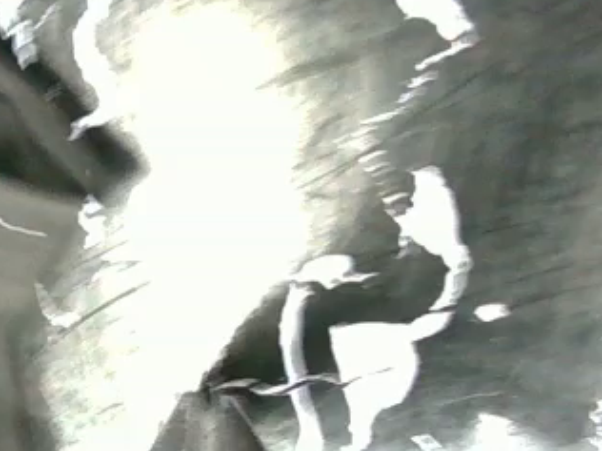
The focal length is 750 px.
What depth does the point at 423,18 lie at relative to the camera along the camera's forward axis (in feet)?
0.382

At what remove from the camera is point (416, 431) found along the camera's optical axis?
0.455 ft

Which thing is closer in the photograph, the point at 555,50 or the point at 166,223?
the point at 555,50

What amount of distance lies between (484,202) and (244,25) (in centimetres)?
4.7

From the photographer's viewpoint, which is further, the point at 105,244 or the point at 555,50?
the point at 105,244

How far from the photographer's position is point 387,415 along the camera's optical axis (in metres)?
0.139

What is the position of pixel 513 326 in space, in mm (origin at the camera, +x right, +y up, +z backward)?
(35, -17, -128)

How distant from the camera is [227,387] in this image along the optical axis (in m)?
0.146

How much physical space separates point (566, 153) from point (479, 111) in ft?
0.047

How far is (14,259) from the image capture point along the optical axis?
0.147 metres

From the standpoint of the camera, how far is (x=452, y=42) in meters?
0.117

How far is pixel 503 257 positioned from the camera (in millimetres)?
125

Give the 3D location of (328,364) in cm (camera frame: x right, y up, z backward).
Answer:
(0.5, -2.6, -13.9)

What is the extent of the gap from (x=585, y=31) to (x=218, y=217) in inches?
2.52

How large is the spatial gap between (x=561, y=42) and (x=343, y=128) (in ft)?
0.109

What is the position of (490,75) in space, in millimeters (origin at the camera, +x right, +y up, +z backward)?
(27, 22, -117)

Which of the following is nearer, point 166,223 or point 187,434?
point 187,434

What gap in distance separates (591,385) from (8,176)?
11.1 cm

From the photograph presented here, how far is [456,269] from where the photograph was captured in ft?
0.417

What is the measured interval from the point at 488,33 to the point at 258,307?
2.36 inches

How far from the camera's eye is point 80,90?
0.134 m
